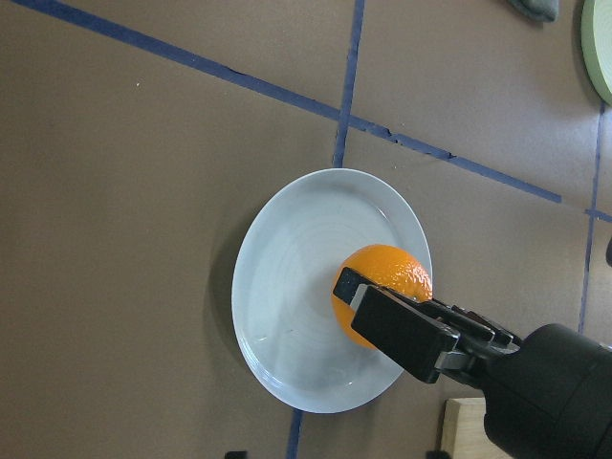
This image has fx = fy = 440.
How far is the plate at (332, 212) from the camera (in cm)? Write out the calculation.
Actual size ≈ 18.8 cm
Edges: (292, 406), (362, 172)
Apparent size = √((362 - 292)² + (406 - 172)²) = 244 px
Depth = focal length × actual size / apparent size = 440 × 18.8 / 244 = 33.9 cm
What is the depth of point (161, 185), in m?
0.295
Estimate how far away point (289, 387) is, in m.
0.339
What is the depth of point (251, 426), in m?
0.329
